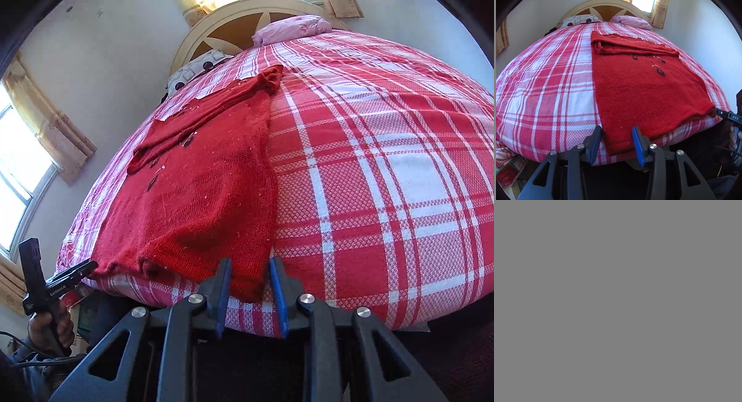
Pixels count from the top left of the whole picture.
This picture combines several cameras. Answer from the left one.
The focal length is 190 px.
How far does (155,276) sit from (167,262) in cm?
4.9

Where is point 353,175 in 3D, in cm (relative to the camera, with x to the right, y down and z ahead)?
(7.7, -2.7, 12.3)

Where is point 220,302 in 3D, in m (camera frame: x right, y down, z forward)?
(-0.013, 0.040, 0.079)

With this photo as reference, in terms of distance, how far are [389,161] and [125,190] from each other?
1.368 feet

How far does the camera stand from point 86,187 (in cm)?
118.7

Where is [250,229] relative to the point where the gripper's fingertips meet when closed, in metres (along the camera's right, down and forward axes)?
(0.000, -0.025, 0.005)

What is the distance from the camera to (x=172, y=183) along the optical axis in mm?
221

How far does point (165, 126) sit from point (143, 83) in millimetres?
2011

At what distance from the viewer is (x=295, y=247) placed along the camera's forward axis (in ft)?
0.40

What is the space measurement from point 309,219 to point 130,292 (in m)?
0.23

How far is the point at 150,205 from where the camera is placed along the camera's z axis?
8.62 inches

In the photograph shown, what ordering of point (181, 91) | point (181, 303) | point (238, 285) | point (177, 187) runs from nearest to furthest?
point (181, 303)
point (238, 285)
point (177, 187)
point (181, 91)

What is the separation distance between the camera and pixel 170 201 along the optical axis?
0.657ft

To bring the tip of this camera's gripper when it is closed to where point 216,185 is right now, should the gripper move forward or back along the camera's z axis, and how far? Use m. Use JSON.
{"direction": "forward", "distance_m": 0.045}

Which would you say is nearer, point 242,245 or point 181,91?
point 242,245

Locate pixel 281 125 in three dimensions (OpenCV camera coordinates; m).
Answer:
(0.035, -0.096, 0.190)

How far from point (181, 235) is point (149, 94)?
95.20 inches

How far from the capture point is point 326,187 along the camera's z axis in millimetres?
130

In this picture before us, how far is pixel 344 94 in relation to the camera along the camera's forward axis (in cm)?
17.7

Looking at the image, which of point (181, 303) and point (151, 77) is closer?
point (181, 303)

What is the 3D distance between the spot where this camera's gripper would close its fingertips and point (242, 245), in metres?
0.01

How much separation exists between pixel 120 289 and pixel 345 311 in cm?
26.7

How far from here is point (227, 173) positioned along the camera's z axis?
0.560 ft

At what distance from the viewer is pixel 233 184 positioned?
156 mm

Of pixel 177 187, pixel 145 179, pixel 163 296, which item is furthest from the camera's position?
pixel 145 179

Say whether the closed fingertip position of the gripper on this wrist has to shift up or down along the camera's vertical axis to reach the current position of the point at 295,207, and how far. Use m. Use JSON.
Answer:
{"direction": "up", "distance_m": 0.040}

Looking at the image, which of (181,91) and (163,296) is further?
(181,91)
